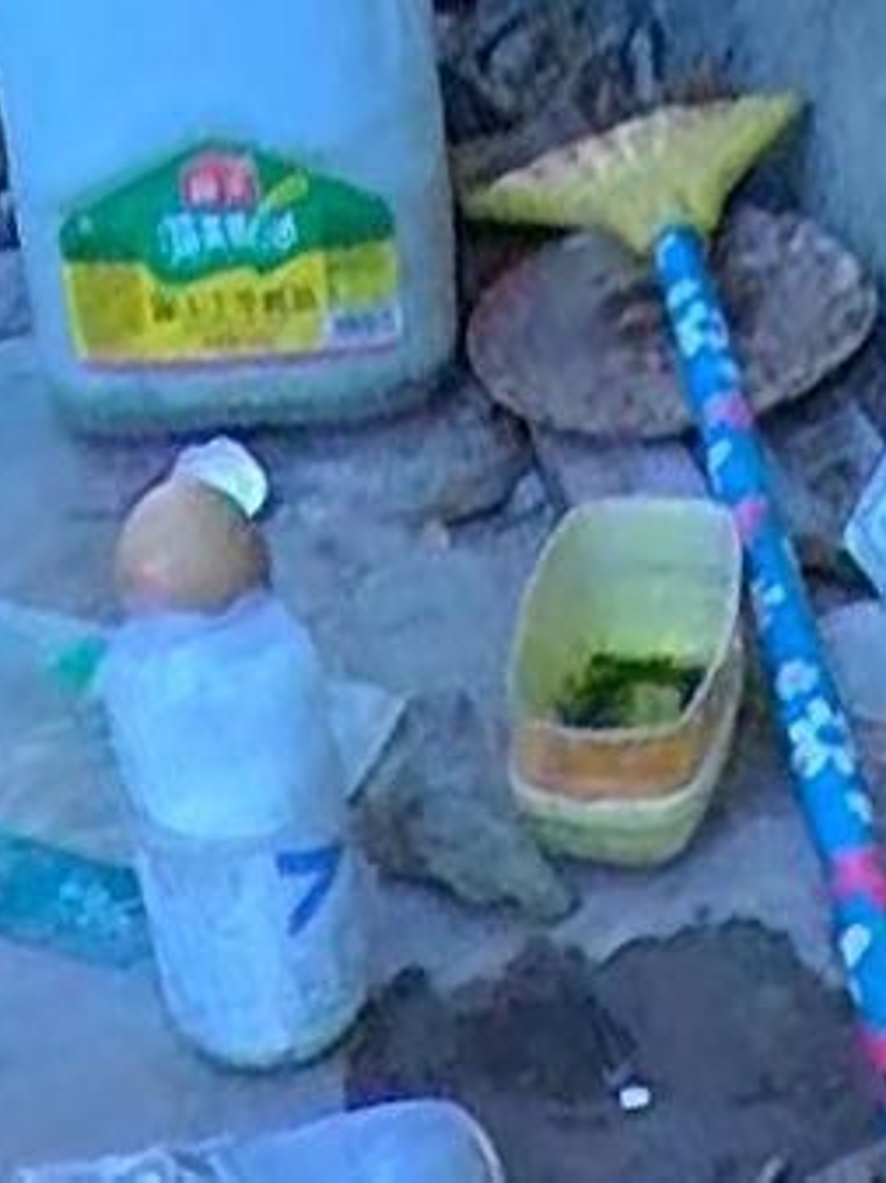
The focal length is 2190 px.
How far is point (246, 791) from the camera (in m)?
0.620
